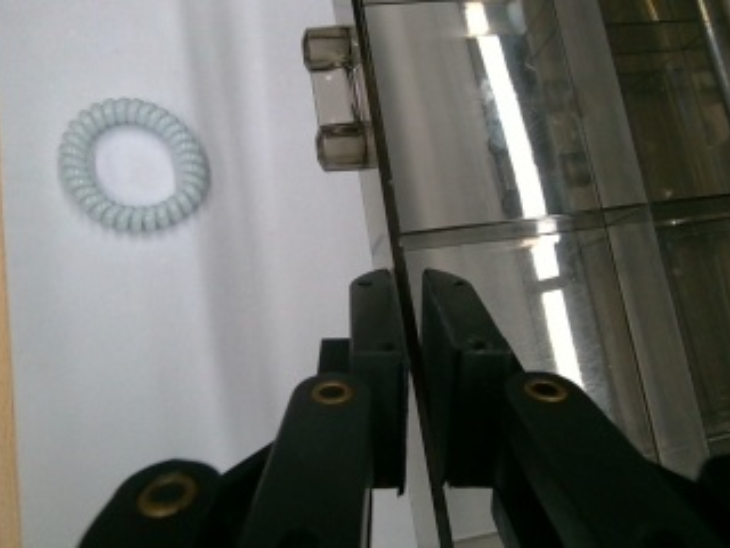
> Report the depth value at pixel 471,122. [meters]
The camera is 0.21 m from pixel 471,122.
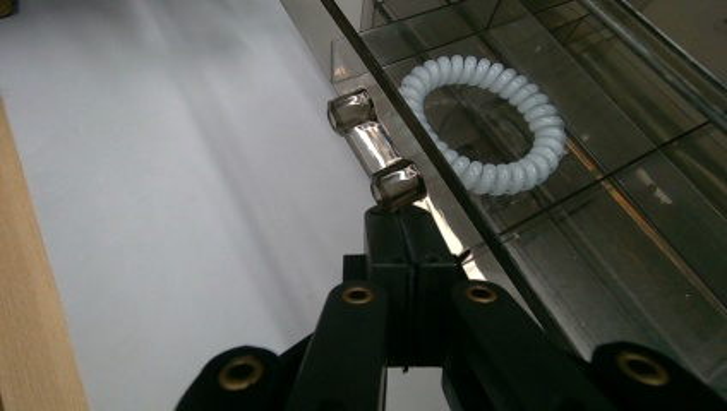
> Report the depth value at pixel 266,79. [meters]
The camera is 0.21 m from pixel 266,79.
